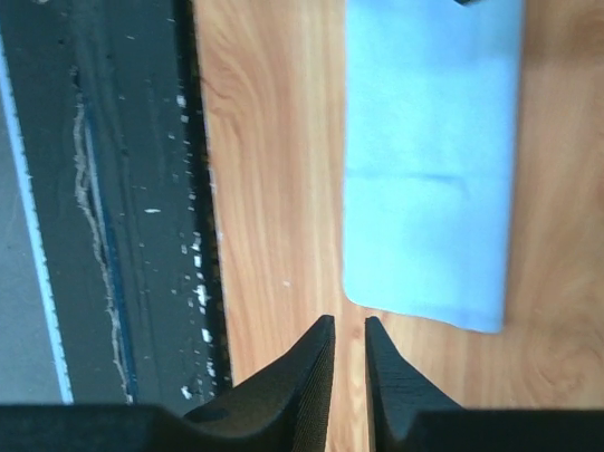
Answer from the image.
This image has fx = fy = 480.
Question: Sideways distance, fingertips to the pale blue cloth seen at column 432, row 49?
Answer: I'd say 0.030 m right.

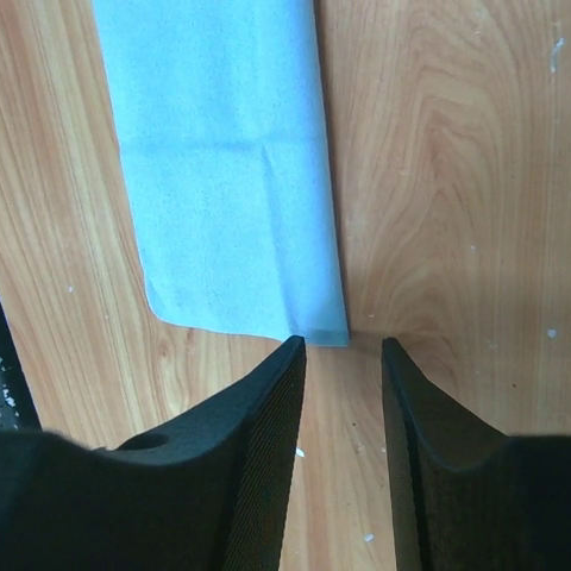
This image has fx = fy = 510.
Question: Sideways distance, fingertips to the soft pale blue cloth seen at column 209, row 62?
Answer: I'd say 0.035 m left.

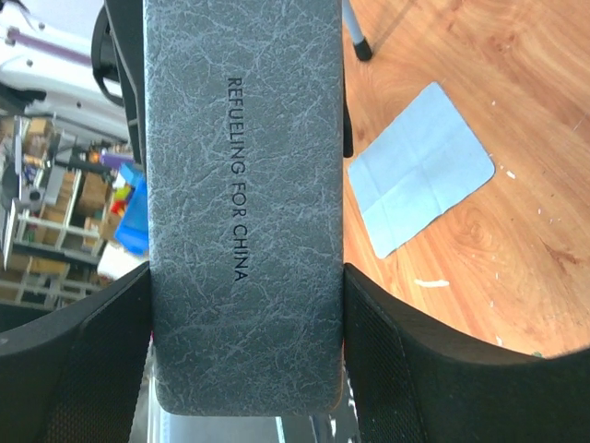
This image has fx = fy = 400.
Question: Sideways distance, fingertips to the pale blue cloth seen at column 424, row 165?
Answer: I'd say 0.158 m right.

